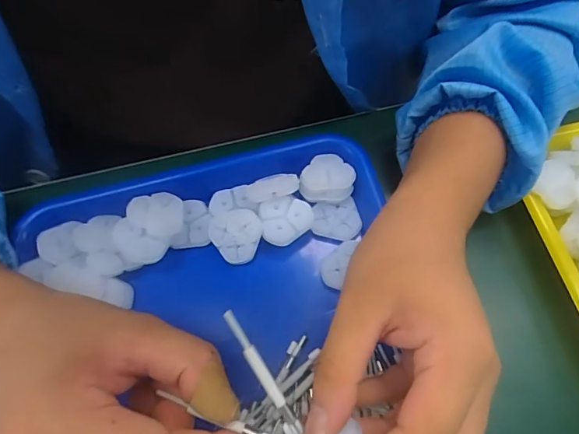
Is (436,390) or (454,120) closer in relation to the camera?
(436,390)

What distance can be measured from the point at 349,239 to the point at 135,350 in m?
0.16

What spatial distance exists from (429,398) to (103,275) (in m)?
0.22

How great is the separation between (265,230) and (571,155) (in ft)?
0.72

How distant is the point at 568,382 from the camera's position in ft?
0.88

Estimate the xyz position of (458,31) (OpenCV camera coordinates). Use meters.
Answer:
(0.117, -0.129, 0.300)

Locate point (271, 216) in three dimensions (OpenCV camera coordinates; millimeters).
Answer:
(-12, 0, 309)

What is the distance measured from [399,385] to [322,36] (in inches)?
8.30

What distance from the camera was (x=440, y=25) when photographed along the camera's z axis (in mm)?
315

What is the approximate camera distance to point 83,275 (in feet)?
0.96

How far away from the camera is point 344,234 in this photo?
314 mm

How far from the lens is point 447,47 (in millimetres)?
305

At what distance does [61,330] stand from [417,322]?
156 millimetres

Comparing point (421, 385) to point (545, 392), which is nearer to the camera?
point (421, 385)

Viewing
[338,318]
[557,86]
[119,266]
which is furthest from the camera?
[119,266]

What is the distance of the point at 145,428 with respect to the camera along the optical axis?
176mm

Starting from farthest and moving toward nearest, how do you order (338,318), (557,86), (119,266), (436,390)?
(119,266), (557,86), (338,318), (436,390)

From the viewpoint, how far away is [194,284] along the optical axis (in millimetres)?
325

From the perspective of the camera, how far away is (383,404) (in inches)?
8.66

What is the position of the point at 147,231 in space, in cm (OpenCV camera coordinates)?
(-9.3, 0.9, 30.1)

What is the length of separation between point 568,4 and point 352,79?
0.498 feet

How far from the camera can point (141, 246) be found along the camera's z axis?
29.7cm

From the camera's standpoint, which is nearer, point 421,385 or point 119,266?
point 421,385
